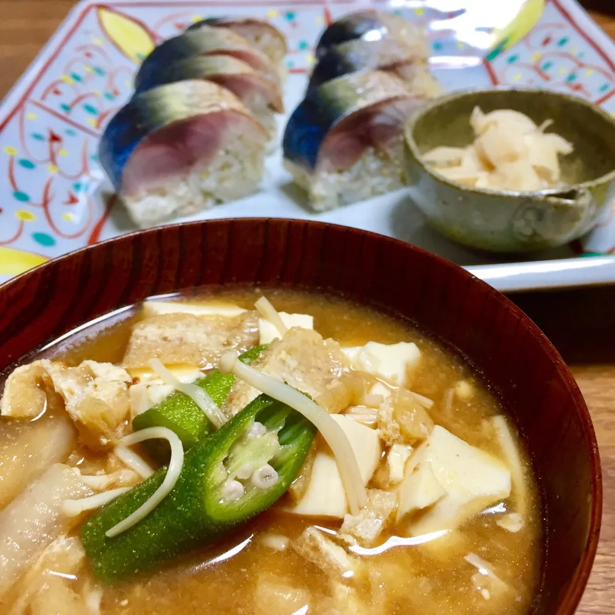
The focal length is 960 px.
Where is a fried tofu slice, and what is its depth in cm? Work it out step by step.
Location: (190, 338)
Opposite edges: (127, 347), (257, 329)
Size in pixels = sqrt((257 - 127)^2 + (347 - 329)^2) = 131 px
Actual size: about 2.7 cm
Distance from the camera = focal length * actual size / size in pixels = 960 * 2.7 / 131 = 19.8 cm
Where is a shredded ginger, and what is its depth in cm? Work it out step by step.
Location: (503, 154)
Opposite edges: (423, 157), (571, 152)
Size in pixels = sqrt((571 - 423)^2 + (157 - 152)^2) = 148 px
Actual size: about 4.0 cm
Distance from the camera = focal length * actual size / size in pixels = 960 * 4.0 / 148 = 25.9 cm
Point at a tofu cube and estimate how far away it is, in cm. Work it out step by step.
Location: (456, 479)
Opposite edges: (401, 501), (502, 464)
Size in pixels = sqrt((502 - 401)^2 + (501 - 464)^2) = 108 px
Actual size: about 2.0 cm
Distance from the camera = focal length * actual size / size in pixels = 960 * 2.0 / 108 = 17.8 cm
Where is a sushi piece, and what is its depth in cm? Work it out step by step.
Location: (182, 150)
Opposite edges: (104, 168), (265, 131)
Size in pixels = sqrt((265 - 104)^2 + (168 - 131)^2) = 165 px
Actual size: about 4.8 cm
Distance from the camera = focal length * actual size / size in pixels = 960 * 4.8 / 165 = 27.9 cm
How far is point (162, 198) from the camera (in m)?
0.282
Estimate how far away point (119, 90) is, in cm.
32.3
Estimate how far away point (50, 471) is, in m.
0.179
